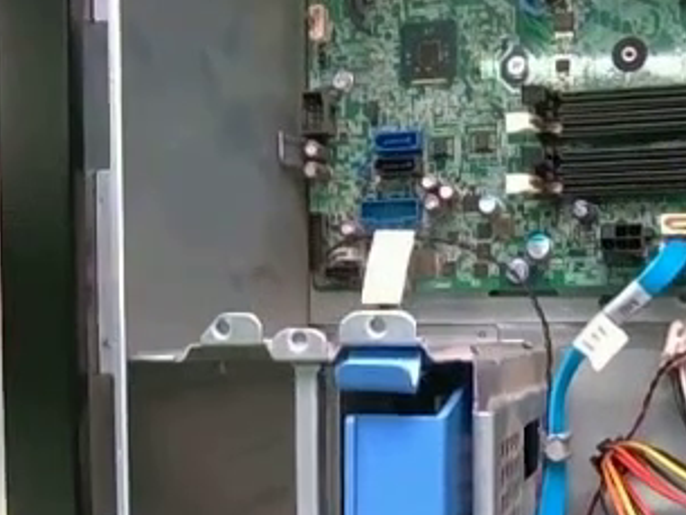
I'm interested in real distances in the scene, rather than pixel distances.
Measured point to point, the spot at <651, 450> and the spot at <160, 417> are fourteen centimetres apart.
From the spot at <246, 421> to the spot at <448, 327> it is nine centimetres.
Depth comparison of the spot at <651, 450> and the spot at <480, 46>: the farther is the spot at <480, 46>.
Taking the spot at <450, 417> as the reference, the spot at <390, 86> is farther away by sixteen centimetres.
